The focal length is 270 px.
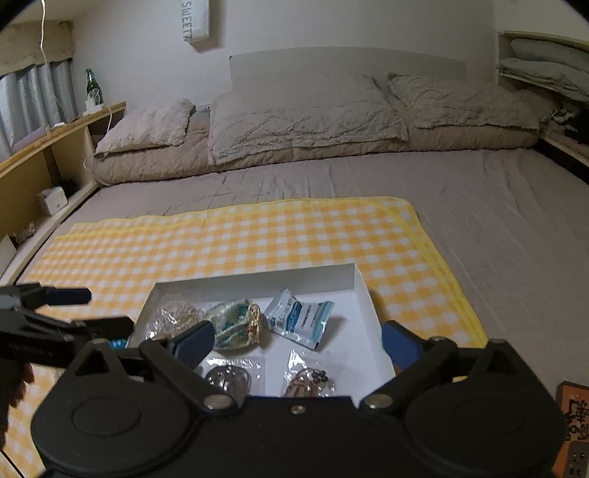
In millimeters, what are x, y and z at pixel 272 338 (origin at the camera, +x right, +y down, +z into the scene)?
(-39, 112, 354)

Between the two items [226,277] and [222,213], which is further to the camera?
[222,213]

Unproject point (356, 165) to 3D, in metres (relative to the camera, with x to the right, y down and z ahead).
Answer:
(0.172, -0.282, 0.815)

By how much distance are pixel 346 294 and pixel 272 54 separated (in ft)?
3.666

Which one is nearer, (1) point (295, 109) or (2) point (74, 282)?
(2) point (74, 282)

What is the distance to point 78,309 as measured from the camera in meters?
0.403

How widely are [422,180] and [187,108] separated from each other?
0.966 m

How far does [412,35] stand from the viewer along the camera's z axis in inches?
35.35

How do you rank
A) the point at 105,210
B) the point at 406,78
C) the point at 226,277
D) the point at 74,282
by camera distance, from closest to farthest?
the point at 226,277 → the point at 74,282 → the point at 105,210 → the point at 406,78

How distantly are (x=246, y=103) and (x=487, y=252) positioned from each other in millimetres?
934

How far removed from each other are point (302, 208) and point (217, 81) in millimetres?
886

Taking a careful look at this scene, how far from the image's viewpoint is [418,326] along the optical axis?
347 millimetres

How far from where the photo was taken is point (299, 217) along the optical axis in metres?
0.591

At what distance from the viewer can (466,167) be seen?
75.6 cm

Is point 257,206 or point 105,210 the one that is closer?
point 257,206

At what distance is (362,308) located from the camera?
373mm

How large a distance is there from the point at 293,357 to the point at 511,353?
292 mm

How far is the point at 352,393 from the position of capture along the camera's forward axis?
0.283 m

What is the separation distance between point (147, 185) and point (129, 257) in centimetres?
42.9

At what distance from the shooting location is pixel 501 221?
0.513 m

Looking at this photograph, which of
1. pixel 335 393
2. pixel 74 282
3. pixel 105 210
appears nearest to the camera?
pixel 335 393

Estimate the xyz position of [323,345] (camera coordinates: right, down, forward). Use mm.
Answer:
(29, 118, 341)

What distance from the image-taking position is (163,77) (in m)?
0.967
